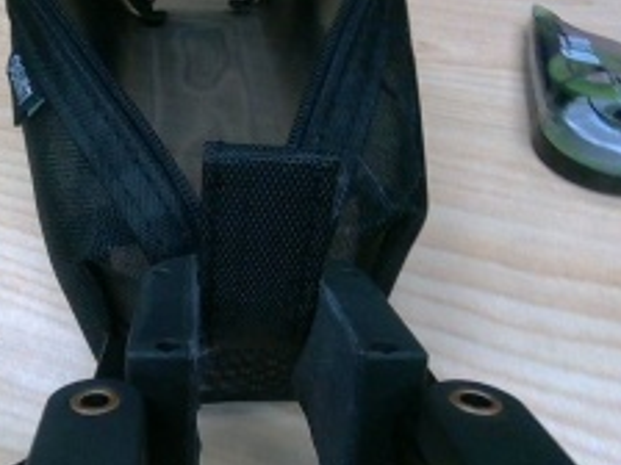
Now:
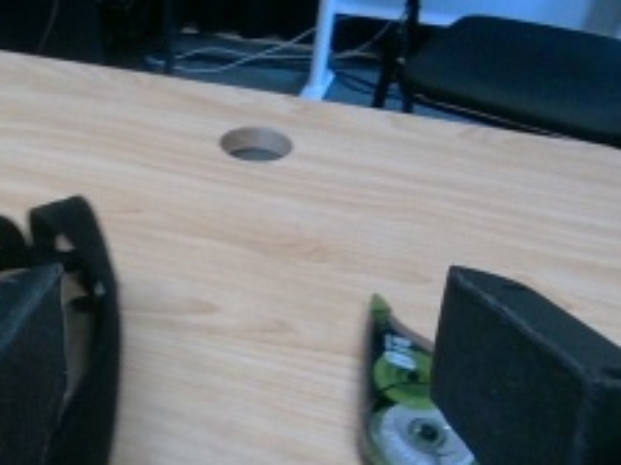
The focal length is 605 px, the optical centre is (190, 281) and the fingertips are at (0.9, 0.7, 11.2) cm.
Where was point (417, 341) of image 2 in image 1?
[597, 41]
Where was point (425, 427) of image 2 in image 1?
out of view
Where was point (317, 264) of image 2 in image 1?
out of view
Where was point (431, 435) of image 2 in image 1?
out of view
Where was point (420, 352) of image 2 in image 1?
[602, 50]
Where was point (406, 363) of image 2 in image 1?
[588, 59]
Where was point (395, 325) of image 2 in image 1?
[567, 29]
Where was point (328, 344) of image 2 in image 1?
[481, 60]
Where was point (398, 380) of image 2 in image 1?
[581, 72]
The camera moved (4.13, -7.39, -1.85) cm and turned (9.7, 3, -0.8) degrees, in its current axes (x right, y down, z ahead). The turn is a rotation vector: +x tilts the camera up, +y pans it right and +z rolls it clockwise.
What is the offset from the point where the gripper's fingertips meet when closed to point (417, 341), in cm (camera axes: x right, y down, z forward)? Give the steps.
Same point in image 1: (597, 41)
Lens distortion: small
With the camera's turn undone = (597, 41) rotated by (-9.7, -3, 0.8) degrees = (537, 164)
Parallax in y = 164 - 341 = -177 px
Pixels from centre = 164 - 281 = -117 px
Depth = (focal length · move down - pixels from centre · move ahead) / parallax = (605 · (-7.39) - (-117) · (-1.85)) / (-177) = (-4470.95 - 216.45) / (-177) = -4687.4 / (-177) = 26.5 cm
Right of the camera = (x - centre x) · depth / focal length = (417 - 190) · 26.5 / 605 = 9.9 cm
Down from the camera = (y - centre y) · depth / focal length = (341 - 281) · 26.5 / 605 = 2.6 cm
From the fingertips = (right, down, depth) - fingertips = (9.9, 2.6, 26.5) - (0.9, 0.7, 11.2) = (9.0, 1.9, 15.3) cm
Between the fingers? no
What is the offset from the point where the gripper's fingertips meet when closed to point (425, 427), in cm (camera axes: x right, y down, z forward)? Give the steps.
Same point in image 1: out of view, so can't triangulate
Estimated depth ≈ 22.4 cm
Right of the camera = (x - centre x) · depth / focal length = (425 - 190) · 22.4 / 605 = 8.7 cm
Down from the camera = (y - centre y) · depth / focal length = (427 - 281) · 22.4 / 605 = 5.4 cm
From the fingertips = (right, down, depth) - fingertips = (8.7, 5.4, 22.4) - (0.9, 0.7, 11.2) = (7.8, 4.7, 11.2) cm
Between the fingers? no
